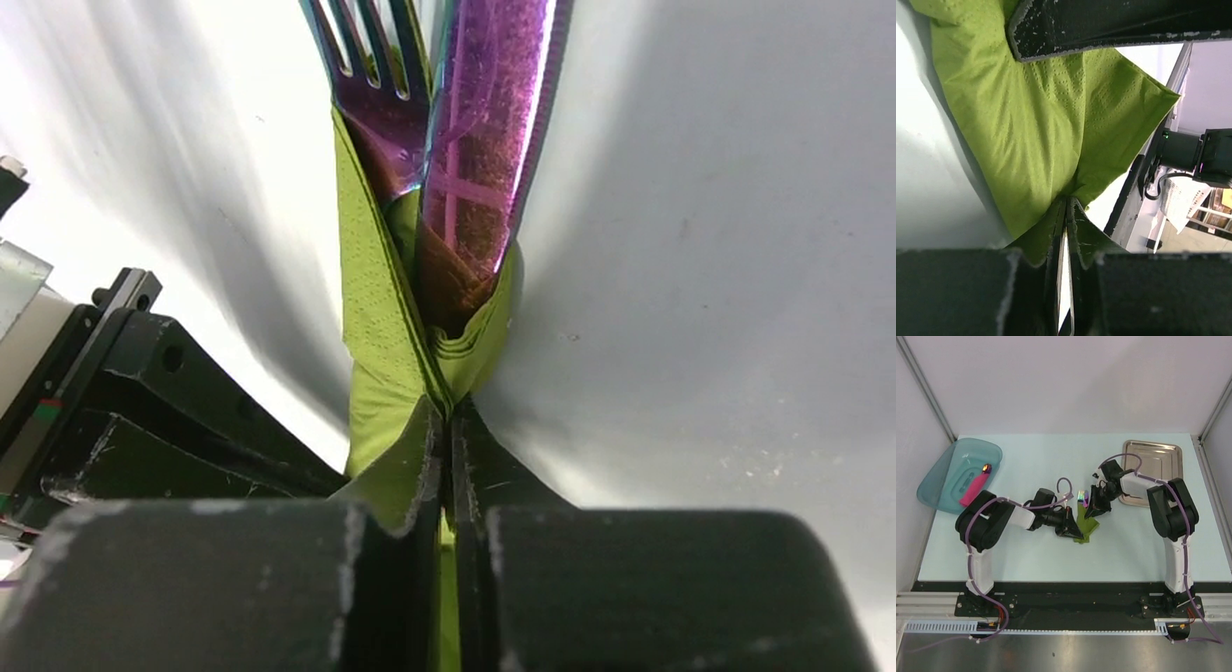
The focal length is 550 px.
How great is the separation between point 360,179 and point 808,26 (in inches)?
3.18

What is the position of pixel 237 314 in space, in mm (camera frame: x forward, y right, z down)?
(231, -92, -11)

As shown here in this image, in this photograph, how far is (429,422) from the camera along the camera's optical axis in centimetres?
11.6

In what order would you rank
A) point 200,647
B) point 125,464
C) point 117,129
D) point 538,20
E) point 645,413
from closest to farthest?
point 200,647
point 538,20
point 645,413
point 125,464
point 117,129

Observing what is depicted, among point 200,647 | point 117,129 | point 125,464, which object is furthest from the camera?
point 117,129

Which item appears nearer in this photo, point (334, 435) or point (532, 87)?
point (532, 87)

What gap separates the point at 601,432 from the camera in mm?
127

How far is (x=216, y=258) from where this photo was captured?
0.21 metres

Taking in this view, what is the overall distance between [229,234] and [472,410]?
115 millimetres

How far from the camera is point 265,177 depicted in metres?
0.15

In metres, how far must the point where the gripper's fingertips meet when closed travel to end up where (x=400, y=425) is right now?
0.02

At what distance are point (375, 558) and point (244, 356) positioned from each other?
24.3 cm

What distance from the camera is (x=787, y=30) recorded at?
0.202 feet

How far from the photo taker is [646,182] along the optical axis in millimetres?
83

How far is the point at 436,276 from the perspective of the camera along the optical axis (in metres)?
0.12

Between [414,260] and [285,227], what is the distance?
0.06 m

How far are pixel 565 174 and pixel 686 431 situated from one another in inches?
2.23

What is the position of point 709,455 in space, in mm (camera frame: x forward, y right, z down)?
(110, 51, 23)

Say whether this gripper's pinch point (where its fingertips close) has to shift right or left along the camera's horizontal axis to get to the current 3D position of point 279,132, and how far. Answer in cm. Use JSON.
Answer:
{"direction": "left", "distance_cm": 4.2}

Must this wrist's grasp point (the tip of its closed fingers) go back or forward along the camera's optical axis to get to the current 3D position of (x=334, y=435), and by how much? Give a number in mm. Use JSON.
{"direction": "forward", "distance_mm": 97}

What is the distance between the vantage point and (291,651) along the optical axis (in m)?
0.03

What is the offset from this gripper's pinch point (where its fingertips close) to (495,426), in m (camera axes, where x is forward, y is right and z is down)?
(0.005, 0.013, 0.008)

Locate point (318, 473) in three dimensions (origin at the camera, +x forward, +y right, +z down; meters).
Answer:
(0.200, -0.050, 0.048)

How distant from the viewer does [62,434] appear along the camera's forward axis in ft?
0.45

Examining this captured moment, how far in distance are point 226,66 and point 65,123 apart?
0.467 ft

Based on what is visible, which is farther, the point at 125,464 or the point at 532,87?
the point at 125,464

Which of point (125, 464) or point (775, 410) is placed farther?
point (125, 464)
